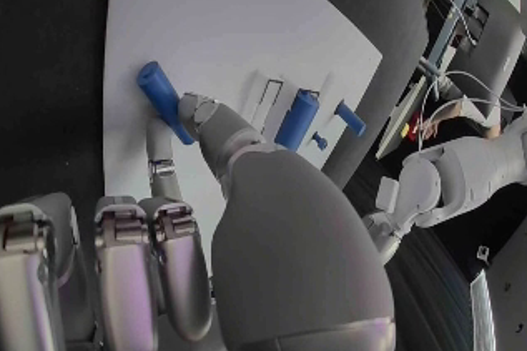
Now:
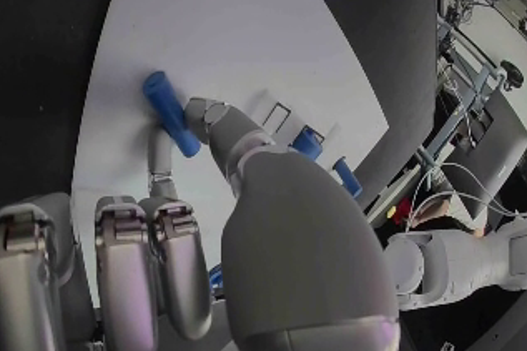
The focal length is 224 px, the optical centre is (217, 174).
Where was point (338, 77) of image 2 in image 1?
[321, 32]
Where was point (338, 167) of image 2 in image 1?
[339, 110]
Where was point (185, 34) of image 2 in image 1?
[173, 54]
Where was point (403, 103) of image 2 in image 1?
[392, 29]
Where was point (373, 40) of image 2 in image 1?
out of view
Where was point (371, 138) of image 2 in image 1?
[367, 73]
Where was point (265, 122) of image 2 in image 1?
[261, 98]
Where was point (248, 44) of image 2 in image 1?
[231, 39]
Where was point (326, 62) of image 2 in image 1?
[307, 23]
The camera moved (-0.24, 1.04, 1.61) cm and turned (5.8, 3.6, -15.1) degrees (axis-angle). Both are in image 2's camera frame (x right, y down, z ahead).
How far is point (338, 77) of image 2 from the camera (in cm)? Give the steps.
Match in image 1: (321, 32)
Lens distortion: too large to triangulate
Depth by eye: about 17.8 cm
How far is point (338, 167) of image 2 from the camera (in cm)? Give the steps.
Match in image 1: (339, 110)
Lens distortion: too large to triangulate
Depth by eye: about 26.7 cm
